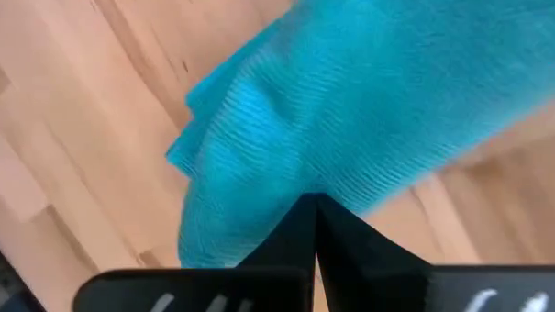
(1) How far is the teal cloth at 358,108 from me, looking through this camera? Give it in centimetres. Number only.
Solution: 10.6
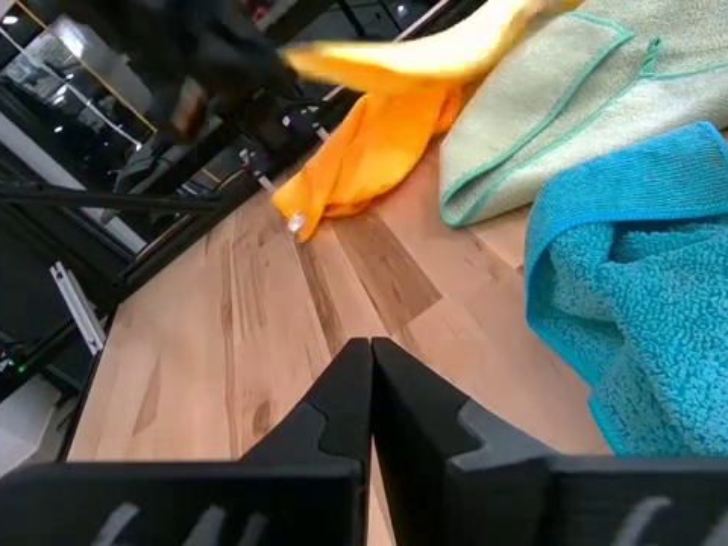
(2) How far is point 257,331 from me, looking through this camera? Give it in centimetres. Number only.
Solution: 43.5
